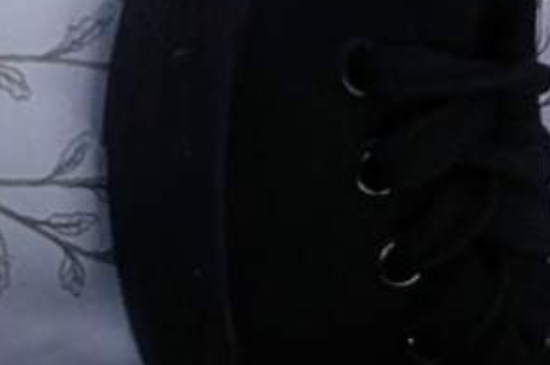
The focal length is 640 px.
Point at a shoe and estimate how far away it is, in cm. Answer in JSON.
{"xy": [328, 142], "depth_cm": 9.6}
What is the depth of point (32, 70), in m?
0.093
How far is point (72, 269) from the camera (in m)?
0.101
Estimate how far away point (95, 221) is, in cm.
10.3
